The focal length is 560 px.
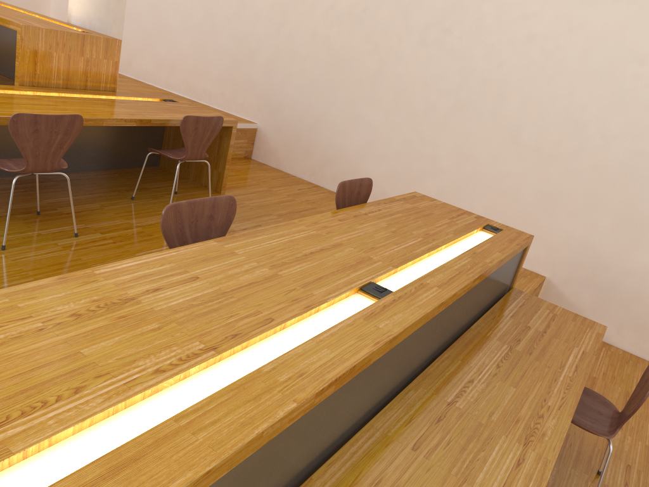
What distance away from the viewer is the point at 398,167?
200 inches

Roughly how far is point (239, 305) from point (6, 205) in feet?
7.98

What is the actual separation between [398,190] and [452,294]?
10.3 feet

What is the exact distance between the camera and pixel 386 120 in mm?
5056

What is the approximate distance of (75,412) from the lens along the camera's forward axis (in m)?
1.05

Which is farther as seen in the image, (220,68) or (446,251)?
(220,68)

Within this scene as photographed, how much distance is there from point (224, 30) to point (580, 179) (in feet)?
12.5

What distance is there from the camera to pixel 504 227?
3190mm

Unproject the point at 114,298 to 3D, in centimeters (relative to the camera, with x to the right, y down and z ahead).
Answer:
(-55, 14, 146)

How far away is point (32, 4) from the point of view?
710cm

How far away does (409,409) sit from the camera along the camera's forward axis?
1.87 metres

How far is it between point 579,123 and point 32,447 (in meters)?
4.26

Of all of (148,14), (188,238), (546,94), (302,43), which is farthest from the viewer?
(148,14)

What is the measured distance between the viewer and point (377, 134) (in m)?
5.13

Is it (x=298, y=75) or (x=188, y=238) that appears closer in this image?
(x=188, y=238)

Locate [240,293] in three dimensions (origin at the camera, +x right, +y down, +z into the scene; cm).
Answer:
(-25, 15, 166)

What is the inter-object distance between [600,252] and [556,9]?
185 cm

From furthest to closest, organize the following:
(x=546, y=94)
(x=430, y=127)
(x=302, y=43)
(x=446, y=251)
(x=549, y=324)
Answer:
(x=302, y=43)
(x=430, y=127)
(x=546, y=94)
(x=549, y=324)
(x=446, y=251)

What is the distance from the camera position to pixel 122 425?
42.5 inches

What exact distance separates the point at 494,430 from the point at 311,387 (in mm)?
869

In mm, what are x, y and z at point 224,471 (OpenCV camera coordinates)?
(-187, 427, 1053)

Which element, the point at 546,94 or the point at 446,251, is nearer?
the point at 446,251

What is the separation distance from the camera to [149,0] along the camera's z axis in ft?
20.8
